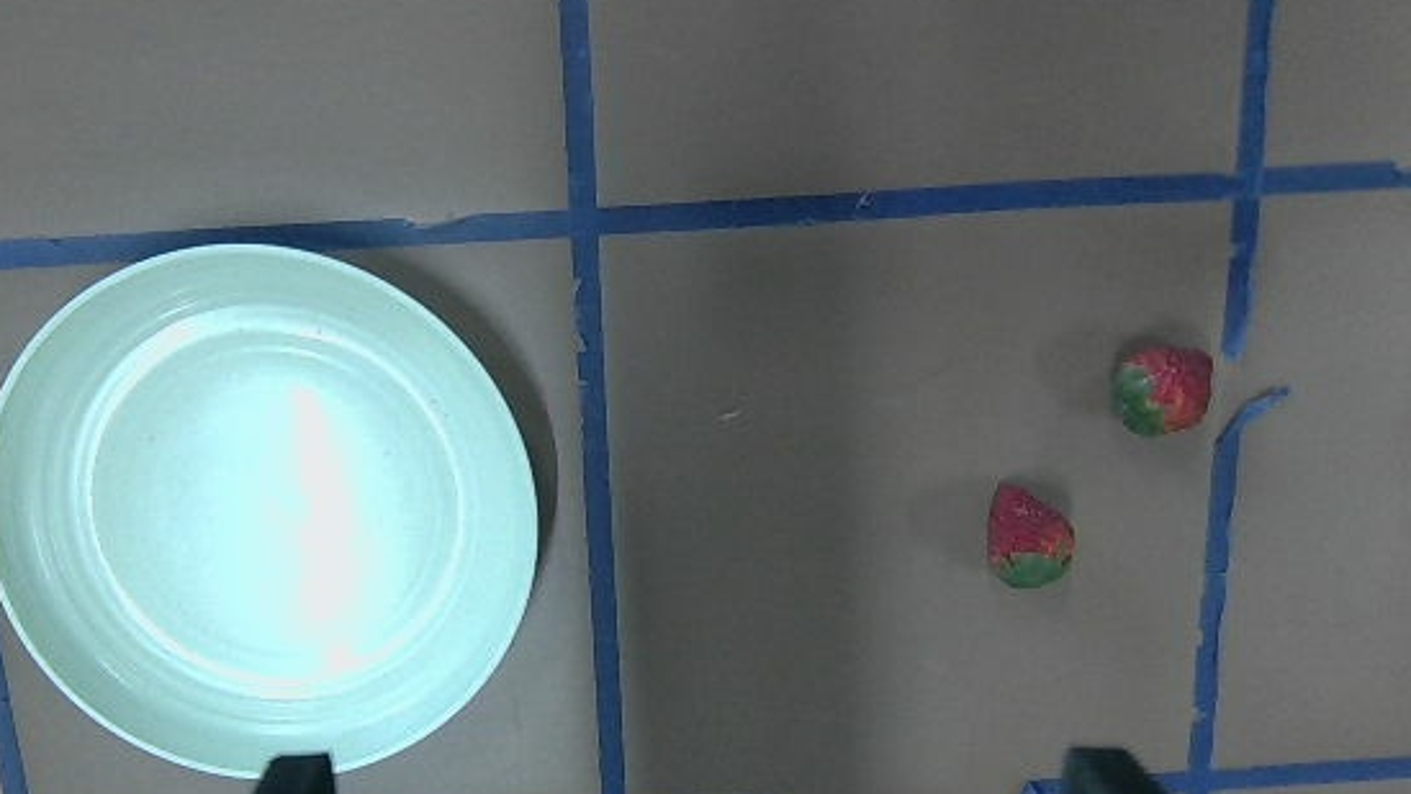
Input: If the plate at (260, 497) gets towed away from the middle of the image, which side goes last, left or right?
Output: right
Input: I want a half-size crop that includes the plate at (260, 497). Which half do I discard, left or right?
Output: right
